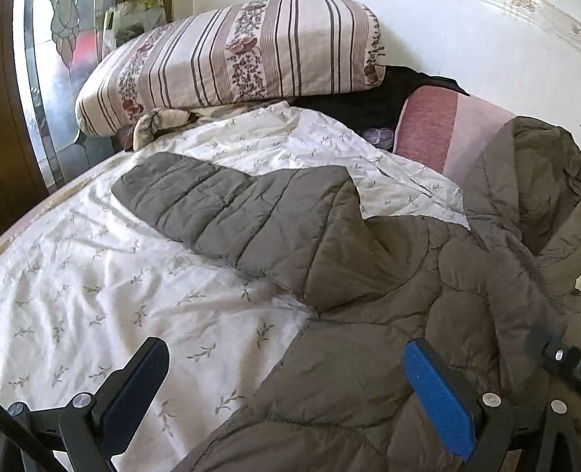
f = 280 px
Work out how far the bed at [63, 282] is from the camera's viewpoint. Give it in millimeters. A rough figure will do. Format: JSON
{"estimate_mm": 241}
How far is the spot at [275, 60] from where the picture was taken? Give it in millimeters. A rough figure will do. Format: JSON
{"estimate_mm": 460}
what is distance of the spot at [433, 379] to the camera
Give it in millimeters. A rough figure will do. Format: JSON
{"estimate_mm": 78}
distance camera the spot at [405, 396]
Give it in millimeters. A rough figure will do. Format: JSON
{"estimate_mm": 166}
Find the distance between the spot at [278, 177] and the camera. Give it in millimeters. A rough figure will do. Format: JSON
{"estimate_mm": 363}
